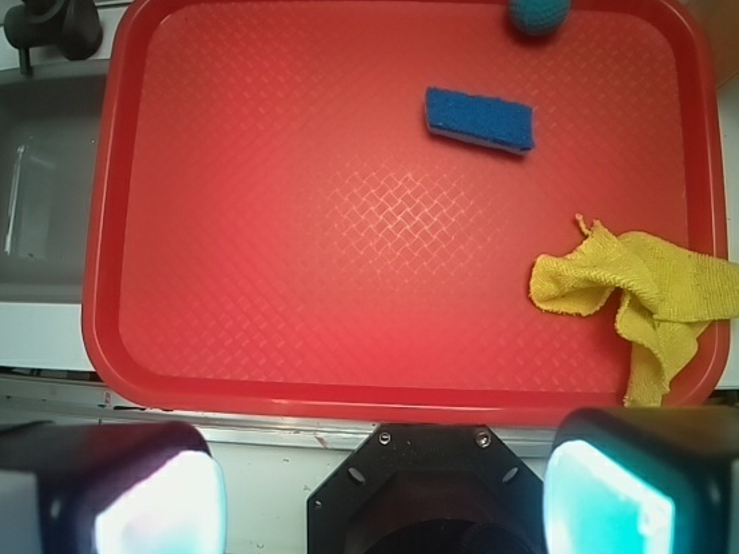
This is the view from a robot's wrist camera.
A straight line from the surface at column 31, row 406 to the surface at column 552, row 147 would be 0.45 metres long.
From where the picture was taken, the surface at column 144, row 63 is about 0.34 metres away.
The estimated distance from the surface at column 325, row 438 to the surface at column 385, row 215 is 0.16 metres.
